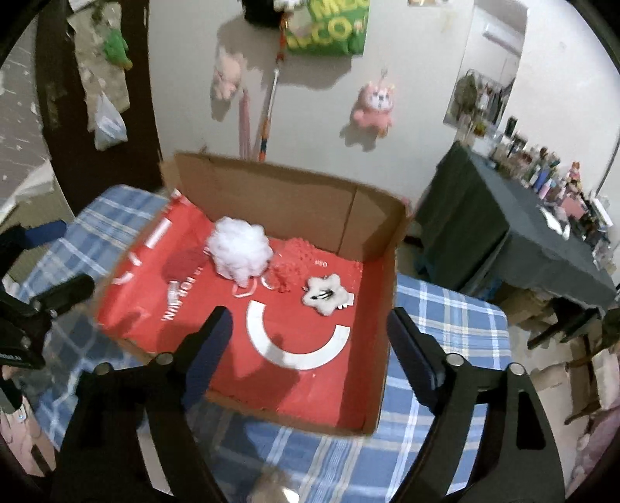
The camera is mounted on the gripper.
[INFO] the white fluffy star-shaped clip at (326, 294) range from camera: 326 mm
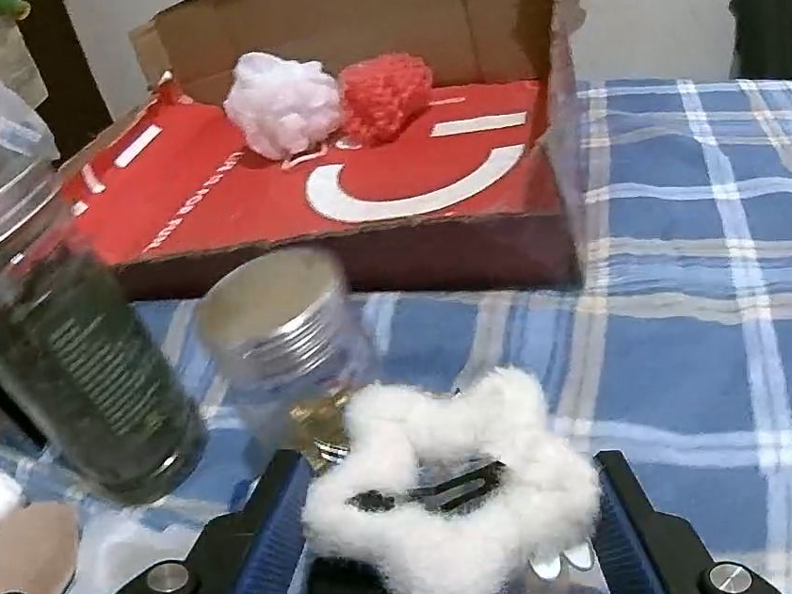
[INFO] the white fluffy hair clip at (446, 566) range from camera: 98 mm
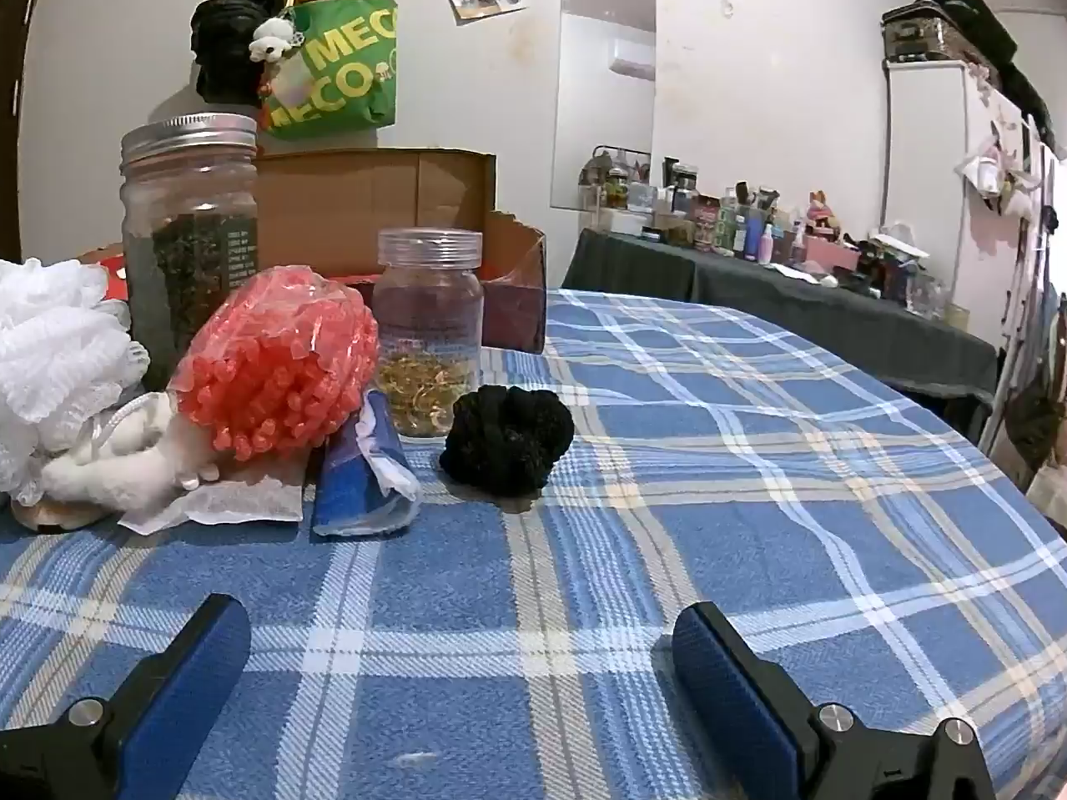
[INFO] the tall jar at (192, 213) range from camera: 152 mm
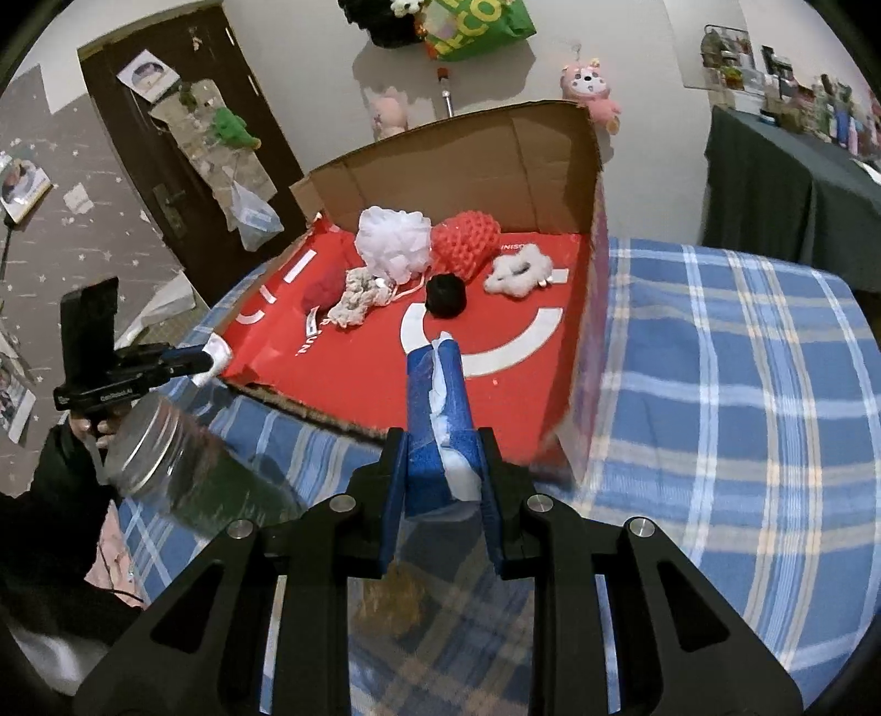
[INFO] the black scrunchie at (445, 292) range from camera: 266 mm
